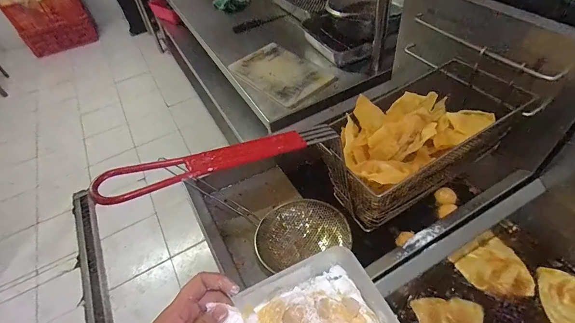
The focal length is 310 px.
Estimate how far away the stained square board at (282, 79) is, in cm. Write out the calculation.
Edges: (228, 66), (337, 79)
Physical size ≈ 33.8 cm
Size in the image = √((337 - 228)² + (79 - 66)²) = 110 px
Distance from the camera = focal length · physical size / size in the image = 310 · 33.8 / 110 = 95.3 cm
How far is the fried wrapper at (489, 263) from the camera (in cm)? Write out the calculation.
Edges: (487, 241), (533, 296)
Physical size ≈ 14.1 cm
Size in the image = √((533 - 487)² + (296 - 241)²) = 72 px
Distance from the camera = focal length · physical size / size in the image = 310 · 14.1 / 72 = 60.7 cm
